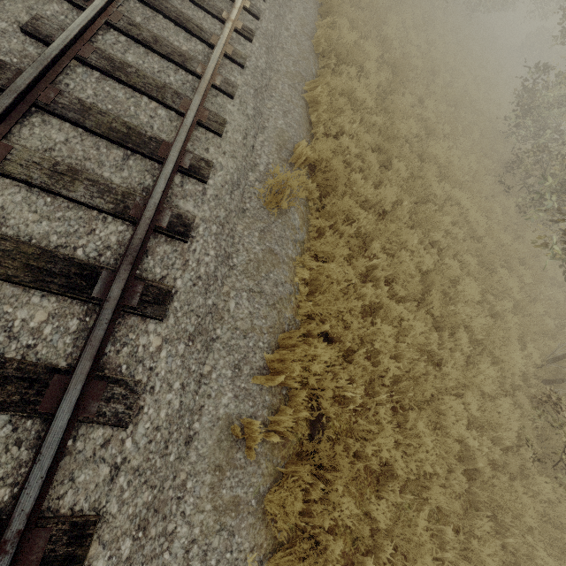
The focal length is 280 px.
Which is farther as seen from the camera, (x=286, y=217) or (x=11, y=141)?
(x=286, y=217)

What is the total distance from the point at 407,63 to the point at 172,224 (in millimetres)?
11561

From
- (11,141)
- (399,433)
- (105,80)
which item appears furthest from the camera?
(399,433)

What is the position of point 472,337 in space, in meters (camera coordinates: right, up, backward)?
(4.41, -1.26, -6.58)

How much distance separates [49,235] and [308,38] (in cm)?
813

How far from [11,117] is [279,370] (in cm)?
393

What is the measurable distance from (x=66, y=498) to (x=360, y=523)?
3.30 m

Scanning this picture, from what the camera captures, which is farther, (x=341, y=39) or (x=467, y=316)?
(x=341, y=39)

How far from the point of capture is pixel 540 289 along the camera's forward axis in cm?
945

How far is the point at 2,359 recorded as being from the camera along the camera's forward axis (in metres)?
2.21

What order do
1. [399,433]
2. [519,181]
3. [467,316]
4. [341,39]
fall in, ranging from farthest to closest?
[519,181]
[341,39]
[467,316]
[399,433]

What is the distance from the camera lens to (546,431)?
631 centimetres

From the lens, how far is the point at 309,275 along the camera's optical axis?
4.62 meters

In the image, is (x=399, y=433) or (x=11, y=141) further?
(x=399, y=433)

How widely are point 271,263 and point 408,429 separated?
340 centimetres

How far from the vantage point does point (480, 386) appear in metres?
5.86

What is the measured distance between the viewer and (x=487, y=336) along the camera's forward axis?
6.57 metres

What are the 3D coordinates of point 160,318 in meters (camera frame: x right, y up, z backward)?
(-1.25, -0.37, -2.89)

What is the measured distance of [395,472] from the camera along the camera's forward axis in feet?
13.8

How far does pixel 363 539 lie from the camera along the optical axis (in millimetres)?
3691

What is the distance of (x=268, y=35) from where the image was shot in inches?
245

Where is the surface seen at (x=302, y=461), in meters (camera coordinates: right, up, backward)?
(0.25, -2.24, -3.55)

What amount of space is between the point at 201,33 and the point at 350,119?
12.4 ft
